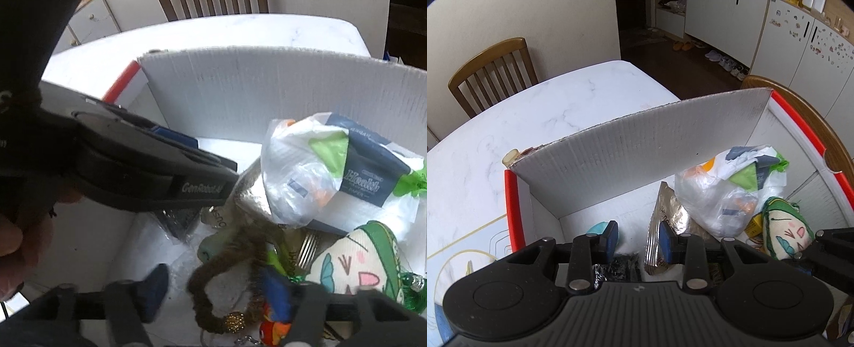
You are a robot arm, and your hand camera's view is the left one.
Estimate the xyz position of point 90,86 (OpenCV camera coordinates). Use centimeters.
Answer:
(-23.0, -17.0, 46.5)

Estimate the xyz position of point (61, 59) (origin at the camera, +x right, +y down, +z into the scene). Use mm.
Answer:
(-420, -329, 635)

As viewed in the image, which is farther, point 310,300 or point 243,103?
point 243,103

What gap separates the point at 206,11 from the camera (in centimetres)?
107.6

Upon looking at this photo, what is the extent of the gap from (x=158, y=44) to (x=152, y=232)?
385 mm

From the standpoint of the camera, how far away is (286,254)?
0.621ft

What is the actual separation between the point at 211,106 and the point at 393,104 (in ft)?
0.54

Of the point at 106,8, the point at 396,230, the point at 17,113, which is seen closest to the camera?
the point at 17,113

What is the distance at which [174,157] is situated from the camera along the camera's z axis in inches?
4.05

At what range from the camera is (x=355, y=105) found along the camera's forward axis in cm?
19.6

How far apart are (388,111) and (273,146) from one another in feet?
0.35

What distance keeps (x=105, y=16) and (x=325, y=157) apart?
1405mm

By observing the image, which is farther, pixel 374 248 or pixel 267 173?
pixel 267 173

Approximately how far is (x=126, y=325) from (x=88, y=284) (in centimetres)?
17.9

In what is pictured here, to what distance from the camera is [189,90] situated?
24.9cm

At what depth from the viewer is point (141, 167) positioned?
87 millimetres

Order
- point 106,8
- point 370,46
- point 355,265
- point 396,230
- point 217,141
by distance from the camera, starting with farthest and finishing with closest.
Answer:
point 106,8 > point 370,46 > point 217,141 > point 396,230 > point 355,265

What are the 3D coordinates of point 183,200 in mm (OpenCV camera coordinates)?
(-12, 11, 109)

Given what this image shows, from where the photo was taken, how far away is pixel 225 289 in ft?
0.64

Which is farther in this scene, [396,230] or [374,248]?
[396,230]

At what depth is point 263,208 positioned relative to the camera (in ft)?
0.64

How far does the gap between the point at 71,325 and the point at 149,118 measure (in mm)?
231

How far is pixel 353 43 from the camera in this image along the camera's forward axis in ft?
1.18
